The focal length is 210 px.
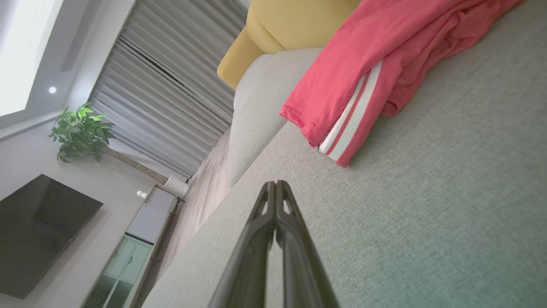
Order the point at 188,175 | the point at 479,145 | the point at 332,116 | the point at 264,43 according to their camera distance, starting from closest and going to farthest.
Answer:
the point at 479,145 < the point at 332,116 < the point at 264,43 < the point at 188,175

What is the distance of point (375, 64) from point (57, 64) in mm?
4070

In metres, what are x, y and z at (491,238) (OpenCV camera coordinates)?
(0.116, 0.036, 0.107)

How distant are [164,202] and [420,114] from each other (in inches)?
124.53

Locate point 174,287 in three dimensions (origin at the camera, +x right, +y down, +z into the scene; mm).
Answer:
(-195, 229, 407)

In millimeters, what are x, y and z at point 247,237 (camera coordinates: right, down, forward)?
(-9, 23, 72)

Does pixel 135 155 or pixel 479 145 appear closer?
pixel 479 145

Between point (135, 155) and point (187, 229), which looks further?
point (135, 155)

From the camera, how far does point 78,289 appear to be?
72.32 inches

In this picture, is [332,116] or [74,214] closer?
[332,116]

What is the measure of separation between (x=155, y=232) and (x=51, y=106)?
2695 mm

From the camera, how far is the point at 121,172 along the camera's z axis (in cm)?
317.2

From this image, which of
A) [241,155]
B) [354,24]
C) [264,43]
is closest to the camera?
[354,24]

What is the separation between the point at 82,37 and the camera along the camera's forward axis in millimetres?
2739

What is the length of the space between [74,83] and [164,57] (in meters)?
1.438

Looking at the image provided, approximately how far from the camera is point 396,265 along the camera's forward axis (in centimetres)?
13.5

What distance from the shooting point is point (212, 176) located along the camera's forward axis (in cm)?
259.3

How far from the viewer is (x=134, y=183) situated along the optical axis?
3.200 meters

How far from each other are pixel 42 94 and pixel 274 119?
3913 millimetres

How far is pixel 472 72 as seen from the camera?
160mm

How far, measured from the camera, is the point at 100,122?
2.888m

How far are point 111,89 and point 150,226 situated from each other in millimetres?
2412

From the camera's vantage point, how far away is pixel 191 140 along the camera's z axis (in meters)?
3.817
